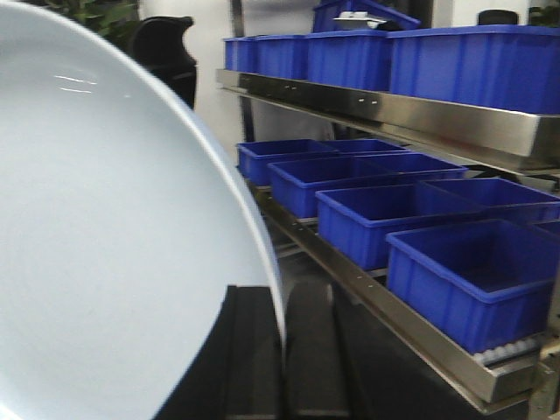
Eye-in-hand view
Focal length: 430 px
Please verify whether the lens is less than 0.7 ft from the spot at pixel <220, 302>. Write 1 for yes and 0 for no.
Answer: 1
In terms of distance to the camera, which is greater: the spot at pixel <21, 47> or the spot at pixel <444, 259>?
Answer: spot at pixel <444, 259>
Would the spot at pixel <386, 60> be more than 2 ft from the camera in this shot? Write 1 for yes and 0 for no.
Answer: 1
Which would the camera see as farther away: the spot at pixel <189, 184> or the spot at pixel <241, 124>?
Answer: spot at pixel <241, 124>
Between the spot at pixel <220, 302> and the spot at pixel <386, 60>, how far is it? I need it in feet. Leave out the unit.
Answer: 4.0
